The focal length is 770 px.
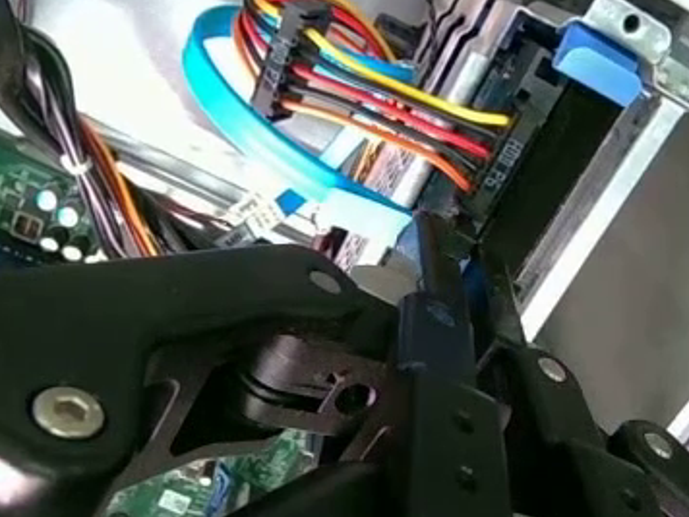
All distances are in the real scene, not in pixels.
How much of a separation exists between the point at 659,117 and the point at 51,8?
234 mm

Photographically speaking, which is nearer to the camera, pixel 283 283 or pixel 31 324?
pixel 31 324

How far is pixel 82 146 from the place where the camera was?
0.801 ft

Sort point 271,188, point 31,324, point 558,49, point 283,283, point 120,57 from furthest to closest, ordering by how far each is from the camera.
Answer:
point 120,57
point 271,188
point 558,49
point 283,283
point 31,324

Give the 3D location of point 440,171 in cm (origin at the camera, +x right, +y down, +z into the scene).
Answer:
(2.1, -1.8, 16.5)

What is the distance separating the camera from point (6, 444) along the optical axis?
0.214 ft

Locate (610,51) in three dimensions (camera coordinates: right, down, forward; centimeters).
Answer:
(5.1, -4.0, 14.7)

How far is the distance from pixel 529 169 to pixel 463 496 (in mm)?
97

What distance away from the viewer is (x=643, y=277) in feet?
0.834

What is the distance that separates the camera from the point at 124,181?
0.256 meters

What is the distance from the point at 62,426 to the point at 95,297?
0.021 meters

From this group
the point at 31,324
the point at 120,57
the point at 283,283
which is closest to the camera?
the point at 31,324

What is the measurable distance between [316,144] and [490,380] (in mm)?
190

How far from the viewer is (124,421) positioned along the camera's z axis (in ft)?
0.238

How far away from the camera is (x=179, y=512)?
0.367 m

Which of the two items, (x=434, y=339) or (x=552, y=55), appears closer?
(x=434, y=339)

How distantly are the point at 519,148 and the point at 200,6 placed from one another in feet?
0.608

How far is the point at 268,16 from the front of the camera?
166 mm

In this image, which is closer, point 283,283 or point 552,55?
point 283,283

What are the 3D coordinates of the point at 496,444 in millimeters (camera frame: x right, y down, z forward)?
(18, 22, 89)

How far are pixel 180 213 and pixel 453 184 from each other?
0.182 meters

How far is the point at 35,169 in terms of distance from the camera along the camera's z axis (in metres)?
0.306

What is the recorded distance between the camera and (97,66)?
1.006ft
